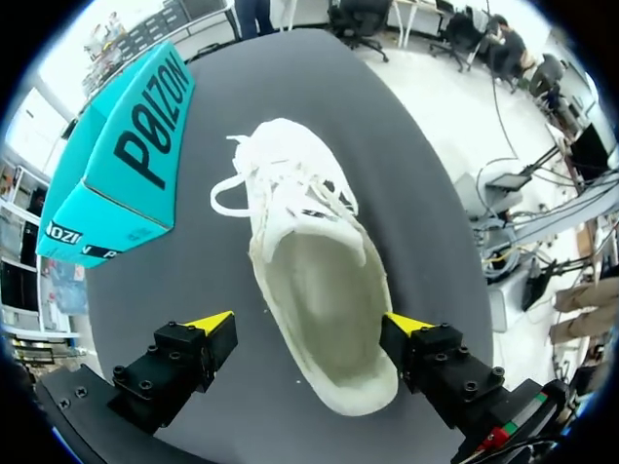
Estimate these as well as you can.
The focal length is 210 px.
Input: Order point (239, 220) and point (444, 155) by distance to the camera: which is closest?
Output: point (239, 220)
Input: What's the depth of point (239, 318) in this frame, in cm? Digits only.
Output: 20.5
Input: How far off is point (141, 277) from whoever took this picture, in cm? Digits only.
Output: 22.4
